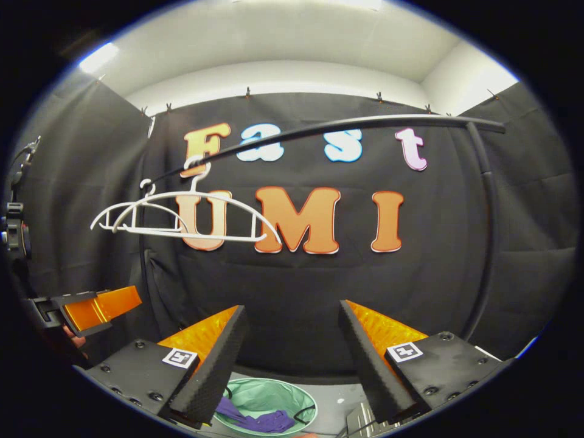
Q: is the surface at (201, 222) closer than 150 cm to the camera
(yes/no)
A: Yes.
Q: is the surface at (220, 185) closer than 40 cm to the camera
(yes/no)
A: No.
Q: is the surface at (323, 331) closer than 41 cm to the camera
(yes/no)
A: No.
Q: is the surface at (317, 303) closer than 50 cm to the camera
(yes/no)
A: No.
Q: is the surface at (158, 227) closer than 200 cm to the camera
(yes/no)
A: Yes.
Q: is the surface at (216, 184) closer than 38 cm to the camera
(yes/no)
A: No.
